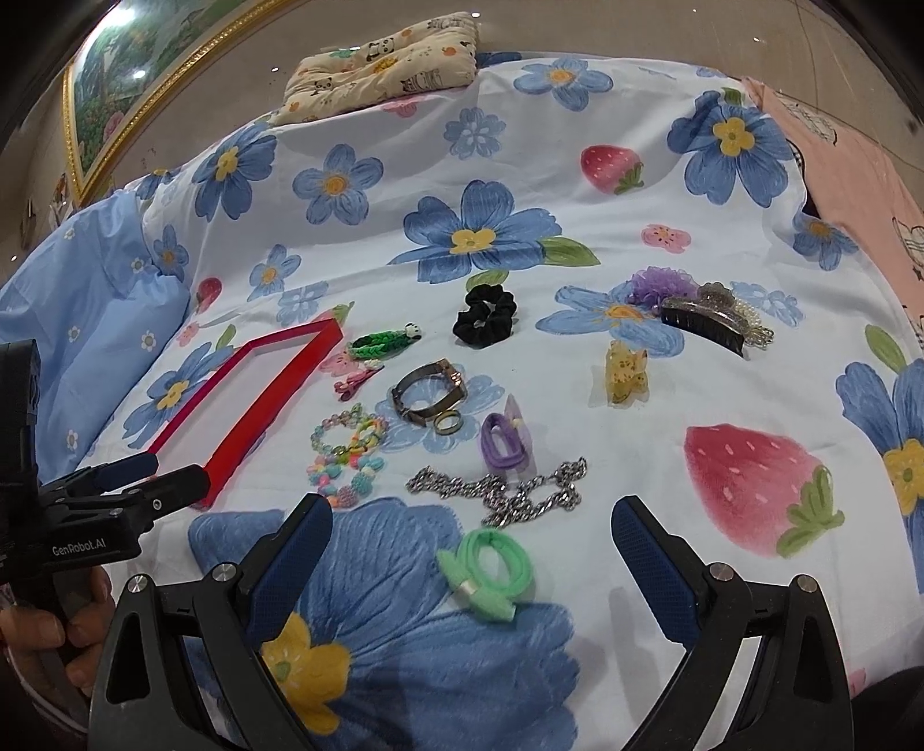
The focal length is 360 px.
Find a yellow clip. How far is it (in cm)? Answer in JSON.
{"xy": [627, 376], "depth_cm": 23.5}
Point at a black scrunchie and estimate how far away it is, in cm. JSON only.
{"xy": [498, 322], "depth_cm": 32.6}
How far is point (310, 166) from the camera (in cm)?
53.1
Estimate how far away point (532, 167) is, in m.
0.521
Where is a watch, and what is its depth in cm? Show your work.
Pixel: (444, 368)
Opposite edges: (397, 412), (458, 371)
Apparent size = √((458 − 397)² + (412 − 371)²) = 73 px
True size ≈ 6.0 cm
Distance = focal length × true size ÷ apparent size = 360 × 6.0 ÷ 73 = 29.6 cm
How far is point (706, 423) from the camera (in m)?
0.200
